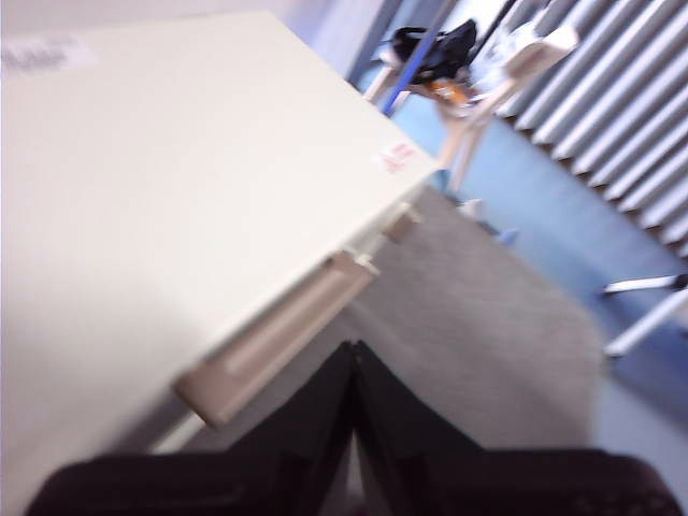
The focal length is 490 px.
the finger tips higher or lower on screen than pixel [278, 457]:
Higher
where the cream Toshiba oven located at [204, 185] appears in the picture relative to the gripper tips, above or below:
Above
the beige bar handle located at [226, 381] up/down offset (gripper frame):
Down 6.1 cm
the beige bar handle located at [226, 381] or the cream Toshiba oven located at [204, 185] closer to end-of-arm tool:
The beige bar handle
